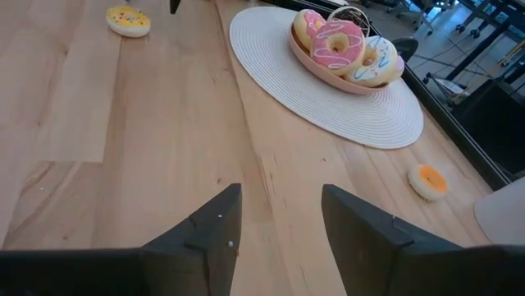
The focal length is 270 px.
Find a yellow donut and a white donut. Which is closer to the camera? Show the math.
Yellow donut: at (128, 21), depth ≈ 31.5 cm
White donut: at (372, 74), depth ≈ 40.1 cm
Comparison: 31.5 < 40.1
Answer: yellow donut
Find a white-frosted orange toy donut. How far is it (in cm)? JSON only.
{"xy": [308, 20], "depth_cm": 42.9}
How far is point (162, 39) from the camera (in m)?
0.342
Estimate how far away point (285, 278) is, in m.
0.208
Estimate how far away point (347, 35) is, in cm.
39.5
